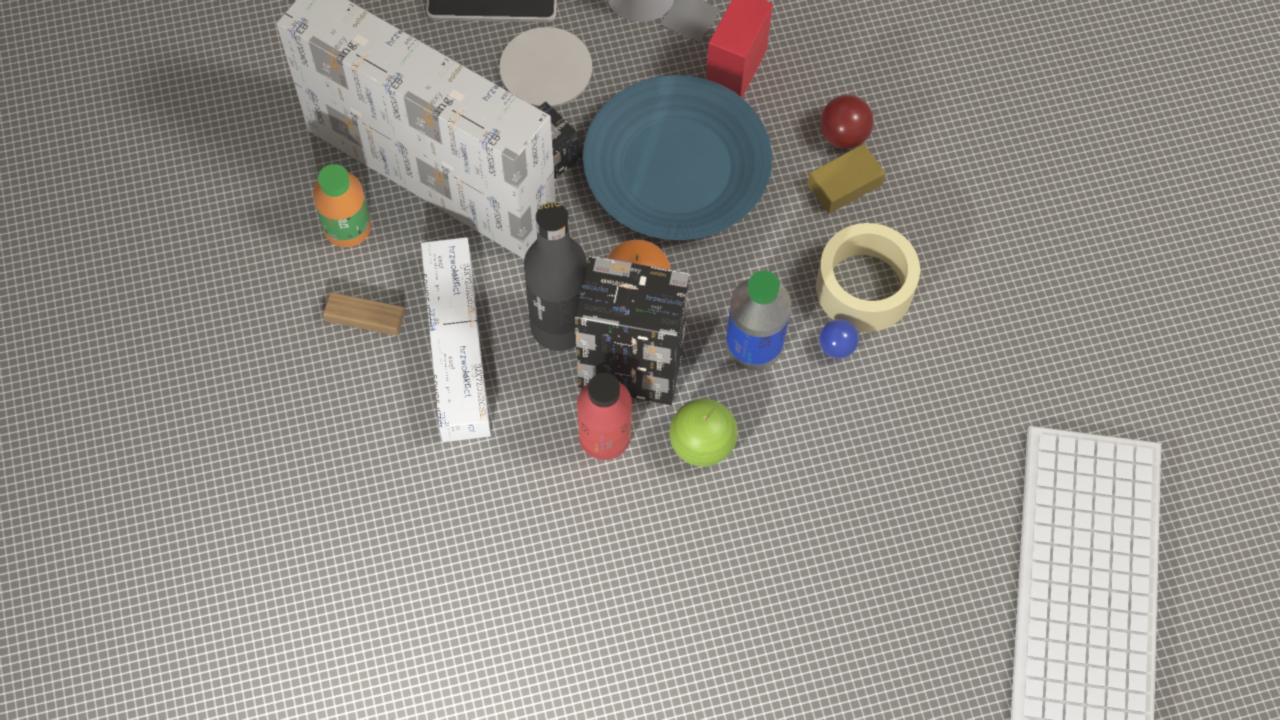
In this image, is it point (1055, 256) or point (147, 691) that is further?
point (1055, 256)

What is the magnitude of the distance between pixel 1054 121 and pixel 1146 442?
14.90 inches

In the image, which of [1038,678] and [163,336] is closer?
[1038,678]

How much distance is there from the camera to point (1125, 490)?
5.859ft

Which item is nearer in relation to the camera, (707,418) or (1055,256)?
(707,418)

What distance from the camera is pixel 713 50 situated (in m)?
1.91

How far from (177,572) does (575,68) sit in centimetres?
67.9

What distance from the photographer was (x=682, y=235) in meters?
1.89

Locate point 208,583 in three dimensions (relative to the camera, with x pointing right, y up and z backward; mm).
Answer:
(-413, -214, -1756)

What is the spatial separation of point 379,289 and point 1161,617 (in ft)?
2.75

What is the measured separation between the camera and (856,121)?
1909mm

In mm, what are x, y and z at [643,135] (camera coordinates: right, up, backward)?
(4, 239, -1955)

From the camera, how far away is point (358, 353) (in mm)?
1854

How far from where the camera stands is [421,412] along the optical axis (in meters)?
1.83

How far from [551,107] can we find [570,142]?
0.153 feet

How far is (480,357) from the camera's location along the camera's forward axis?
1810mm

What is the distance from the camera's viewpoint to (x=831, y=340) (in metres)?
1.83
